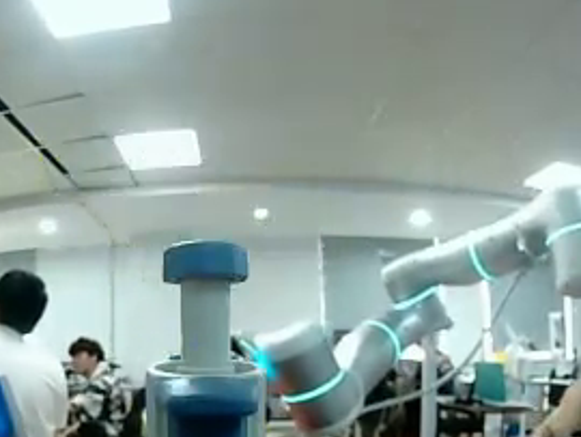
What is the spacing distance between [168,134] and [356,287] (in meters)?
3.44

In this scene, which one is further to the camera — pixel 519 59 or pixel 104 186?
pixel 104 186

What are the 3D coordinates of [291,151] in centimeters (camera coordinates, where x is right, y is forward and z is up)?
(2.2, 381.7, 56.1)

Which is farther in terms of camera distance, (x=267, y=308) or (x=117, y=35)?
(x=267, y=308)

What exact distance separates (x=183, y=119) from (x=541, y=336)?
16.893ft

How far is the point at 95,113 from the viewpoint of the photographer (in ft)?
9.33

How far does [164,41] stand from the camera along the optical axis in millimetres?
2287

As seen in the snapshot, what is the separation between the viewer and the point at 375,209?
5.02 m

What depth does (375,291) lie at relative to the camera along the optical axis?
5881 millimetres

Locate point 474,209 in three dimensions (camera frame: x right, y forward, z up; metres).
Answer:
(2.070, 4.917, 0.208)

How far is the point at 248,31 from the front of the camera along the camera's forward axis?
7.511 ft

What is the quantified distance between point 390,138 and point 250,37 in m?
1.64

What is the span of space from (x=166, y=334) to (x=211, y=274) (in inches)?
219.00

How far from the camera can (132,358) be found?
5.11 meters

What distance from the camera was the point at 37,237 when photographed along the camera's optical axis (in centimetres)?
489.2

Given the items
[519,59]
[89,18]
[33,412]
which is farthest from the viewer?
[519,59]

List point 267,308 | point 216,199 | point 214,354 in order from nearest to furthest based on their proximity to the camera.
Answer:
point 214,354
point 216,199
point 267,308

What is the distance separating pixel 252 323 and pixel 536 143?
3841 mm

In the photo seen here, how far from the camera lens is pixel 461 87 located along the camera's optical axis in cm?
282.7

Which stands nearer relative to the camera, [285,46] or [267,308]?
[285,46]

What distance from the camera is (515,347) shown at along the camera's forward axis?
4057 mm

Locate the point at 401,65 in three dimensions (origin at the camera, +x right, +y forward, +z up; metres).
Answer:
(0.685, 2.636, 0.956)

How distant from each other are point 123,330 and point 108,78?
11.986 feet
